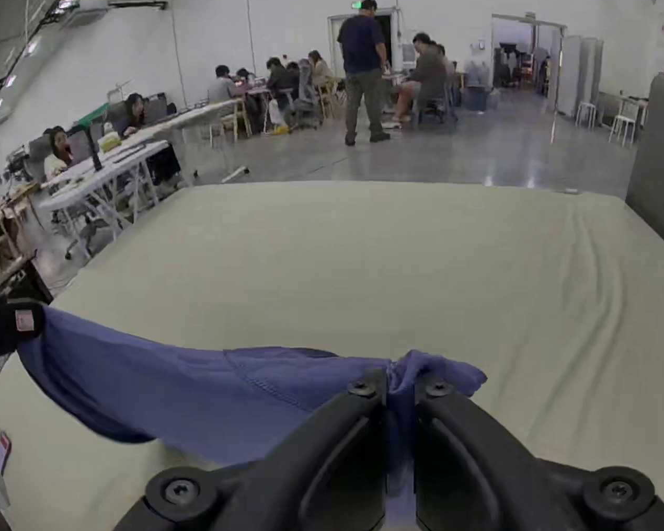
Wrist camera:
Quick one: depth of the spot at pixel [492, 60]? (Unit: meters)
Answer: I'd estimate 4.6m.
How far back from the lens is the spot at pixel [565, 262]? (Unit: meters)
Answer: Roughly 0.6m from the viewpoint.
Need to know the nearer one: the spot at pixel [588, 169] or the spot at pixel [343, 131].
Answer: It's the spot at pixel [588, 169].
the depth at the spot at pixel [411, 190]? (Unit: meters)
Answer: It's about 1.0m away.
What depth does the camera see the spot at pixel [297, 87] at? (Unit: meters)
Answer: Depth: 3.9m.
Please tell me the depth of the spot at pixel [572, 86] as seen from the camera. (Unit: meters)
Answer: It's 3.7m away.
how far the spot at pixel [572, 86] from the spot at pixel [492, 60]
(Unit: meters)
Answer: 1.8m or so.
